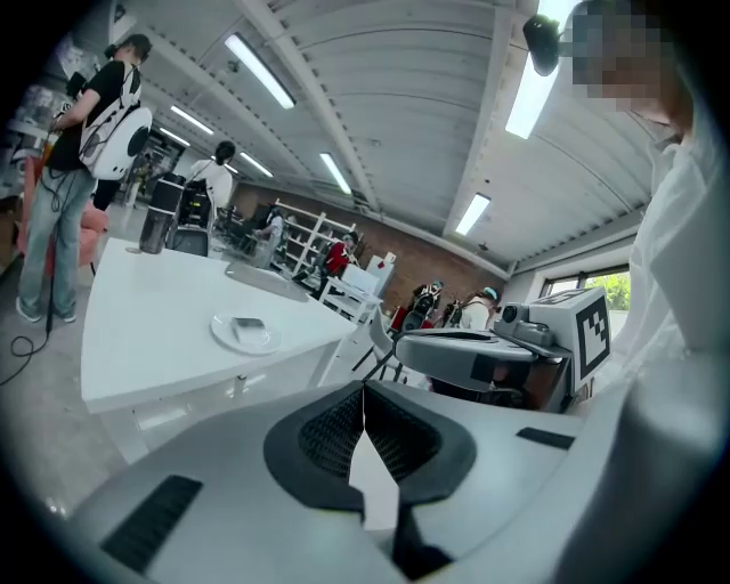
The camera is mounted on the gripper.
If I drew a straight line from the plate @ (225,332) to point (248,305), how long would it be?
The 3D distance between the plate @ (225,332) and point (248,305) comes to 18 cm.
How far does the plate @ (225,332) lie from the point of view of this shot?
From where the picture was taken, the plate @ (225,332) is about 28 cm away.
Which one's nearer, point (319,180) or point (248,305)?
Between point (319,180) and point (248,305), the lens is nearest to point (248,305).
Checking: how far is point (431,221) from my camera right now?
Point (431,221) lies at roughly 375 cm from the camera.
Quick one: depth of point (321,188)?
Point (321,188) appears at a camera distance of 428 cm.
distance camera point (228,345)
From the viewpoint of this photo, point (228,345) is 26 cm away.
